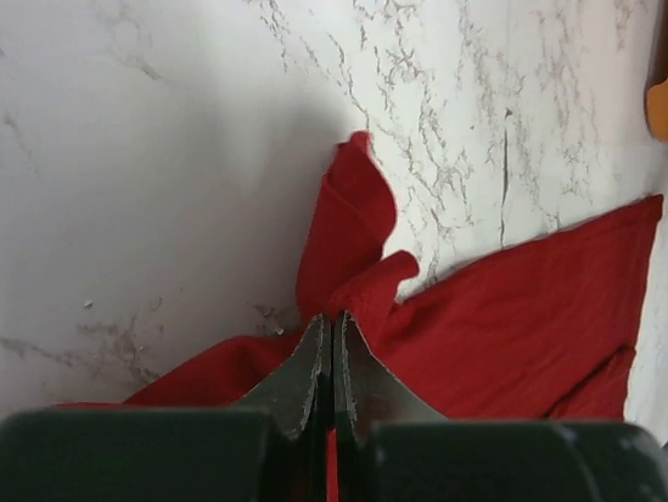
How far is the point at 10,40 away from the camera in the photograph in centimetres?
15.3

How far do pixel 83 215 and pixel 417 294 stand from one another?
0.629ft

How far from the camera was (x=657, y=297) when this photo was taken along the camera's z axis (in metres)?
0.561

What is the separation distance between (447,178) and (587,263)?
0.208 meters

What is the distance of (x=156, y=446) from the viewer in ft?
0.105

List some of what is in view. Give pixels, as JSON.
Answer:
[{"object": "dark red t-shirt", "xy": [361, 229]}]

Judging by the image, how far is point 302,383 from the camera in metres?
0.088

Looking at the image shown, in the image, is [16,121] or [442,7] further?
[442,7]

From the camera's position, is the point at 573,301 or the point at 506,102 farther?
the point at 573,301

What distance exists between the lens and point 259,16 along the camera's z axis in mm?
199

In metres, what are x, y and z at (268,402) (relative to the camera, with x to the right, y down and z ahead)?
(-0.011, 0.025, 0.079)

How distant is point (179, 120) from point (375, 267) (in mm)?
98

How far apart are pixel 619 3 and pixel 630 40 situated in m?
0.037

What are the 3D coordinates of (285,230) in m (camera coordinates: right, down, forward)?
(-0.023, -0.009, 0.228)

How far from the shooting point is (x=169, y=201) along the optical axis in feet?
0.633

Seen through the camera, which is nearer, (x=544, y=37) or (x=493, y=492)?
(x=493, y=492)

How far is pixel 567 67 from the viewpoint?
34.3cm

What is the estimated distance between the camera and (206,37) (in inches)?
7.42
